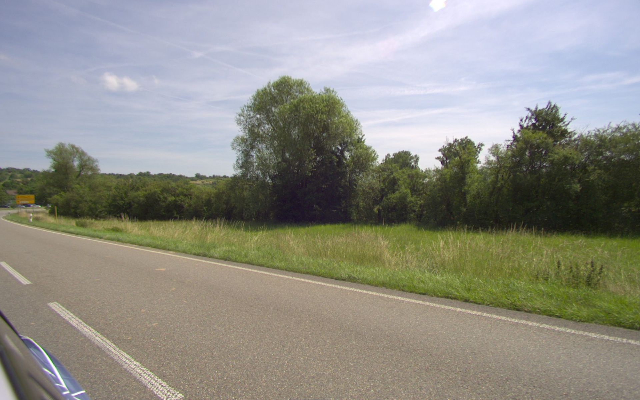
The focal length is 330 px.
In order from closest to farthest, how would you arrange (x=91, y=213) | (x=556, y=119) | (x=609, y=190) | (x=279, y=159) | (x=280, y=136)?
(x=609, y=190), (x=556, y=119), (x=280, y=136), (x=279, y=159), (x=91, y=213)

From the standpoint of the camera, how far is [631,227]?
21732 millimetres

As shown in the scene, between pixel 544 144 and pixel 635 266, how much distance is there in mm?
16144

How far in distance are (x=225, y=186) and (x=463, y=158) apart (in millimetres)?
30636

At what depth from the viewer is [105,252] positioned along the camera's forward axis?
11.4m

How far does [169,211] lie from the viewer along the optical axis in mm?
49074

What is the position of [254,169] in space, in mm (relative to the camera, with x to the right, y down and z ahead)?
(-6770, -3135, 36903)

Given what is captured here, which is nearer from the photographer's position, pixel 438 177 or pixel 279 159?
pixel 438 177

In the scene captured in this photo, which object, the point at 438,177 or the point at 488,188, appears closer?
the point at 488,188

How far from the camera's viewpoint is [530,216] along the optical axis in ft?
78.1

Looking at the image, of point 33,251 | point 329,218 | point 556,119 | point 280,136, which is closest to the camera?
point 33,251

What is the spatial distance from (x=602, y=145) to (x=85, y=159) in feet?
298

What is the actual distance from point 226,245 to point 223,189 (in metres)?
33.5

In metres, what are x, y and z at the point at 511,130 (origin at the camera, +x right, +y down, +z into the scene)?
(16.72, -5.63, 28.27)

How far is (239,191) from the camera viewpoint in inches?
1490

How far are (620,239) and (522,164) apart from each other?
7.49 meters

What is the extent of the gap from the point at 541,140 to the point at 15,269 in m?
28.0

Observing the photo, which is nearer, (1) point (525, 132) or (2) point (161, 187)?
(1) point (525, 132)

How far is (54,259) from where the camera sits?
10.0 meters

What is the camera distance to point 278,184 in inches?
1325

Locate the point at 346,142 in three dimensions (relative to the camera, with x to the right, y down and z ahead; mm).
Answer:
(3037, -5271, 31998)

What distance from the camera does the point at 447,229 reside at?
1036 inches

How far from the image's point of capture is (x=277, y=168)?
3503cm
